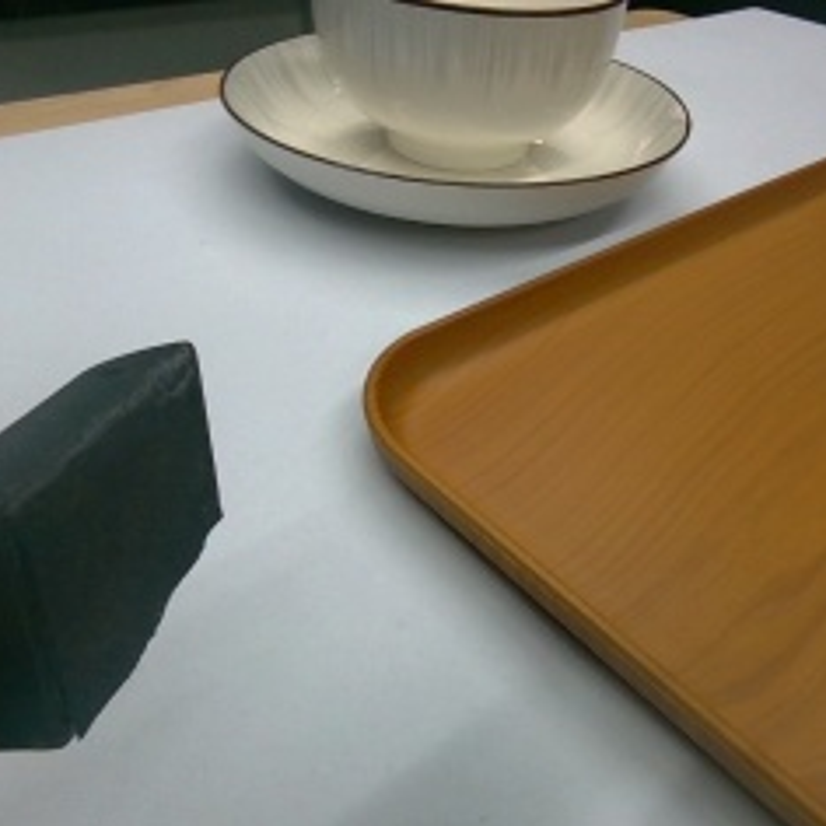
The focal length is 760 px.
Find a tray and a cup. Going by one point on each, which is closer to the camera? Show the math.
Tray: pixel (631, 418), depth ≈ 19.4 cm
Cup: pixel (470, 75), depth ≈ 24.2 cm
Comparison: 19.4 < 24.2
Answer: tray
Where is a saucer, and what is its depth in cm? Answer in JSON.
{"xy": [309, 131], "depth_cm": 31.4}
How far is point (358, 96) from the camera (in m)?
0.27
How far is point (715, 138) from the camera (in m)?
0.37
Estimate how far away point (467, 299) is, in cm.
23.7
